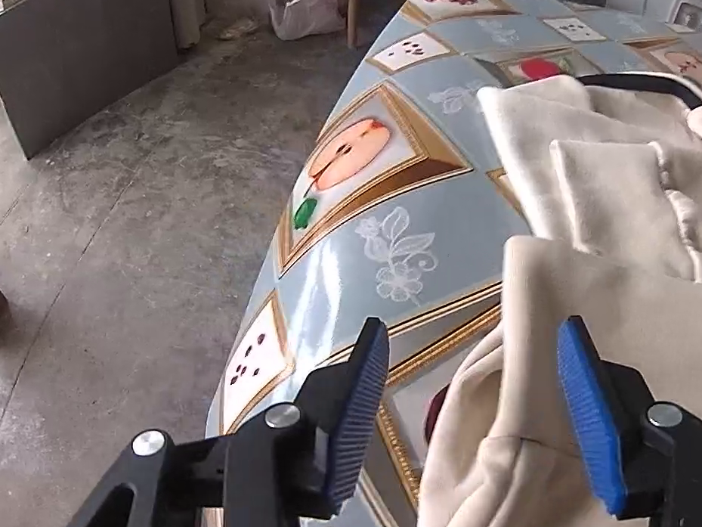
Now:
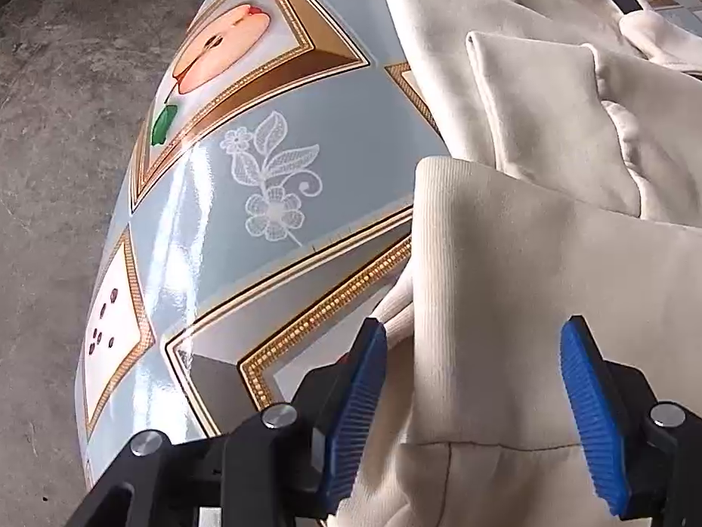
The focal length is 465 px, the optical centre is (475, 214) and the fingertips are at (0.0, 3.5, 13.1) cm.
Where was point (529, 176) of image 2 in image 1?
[597, 252]
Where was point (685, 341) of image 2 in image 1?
out of view
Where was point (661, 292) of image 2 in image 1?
out of view
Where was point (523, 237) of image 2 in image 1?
[587, 295]
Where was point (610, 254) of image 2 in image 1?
[662, 310]
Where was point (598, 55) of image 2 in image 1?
[662, 151]
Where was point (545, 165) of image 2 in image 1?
[614, 247]
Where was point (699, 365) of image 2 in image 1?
out of view
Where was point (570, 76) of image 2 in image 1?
[637, 172]
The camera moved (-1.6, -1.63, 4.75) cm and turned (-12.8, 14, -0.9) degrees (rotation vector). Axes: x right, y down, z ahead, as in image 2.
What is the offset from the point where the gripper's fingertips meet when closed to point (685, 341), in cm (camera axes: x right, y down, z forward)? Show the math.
Match in image 1: out of view, so can't triangulate
Depth ~ 16.6 cm
Right of the camera ~ 8.3 cm
Down from the camera ~ 5.0 cm
From the fingertips = (right, down, depth) - fingertips = (8.3, 5.0, 16.6) - (0.0, 3.5, 13.1) = (8.3, 1.5, 3.5) cm
Would the fingertips close on that exact spot? no
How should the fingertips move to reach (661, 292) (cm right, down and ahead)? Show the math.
Match in image 1: out of view, so can't triangulate
Depth ~ 16.8 cm
Right of the camera ~ 7.2 cm
Down from the camera ~ 3.0 cm
From the fingertips = (right, down, depth) - fingertips = (7.2, 3.0, 16.8) - (0.0, 3.5, 13.1) = (7.2, -0.5, 3.7) cm
Would the fingertips close on that exact spot? no
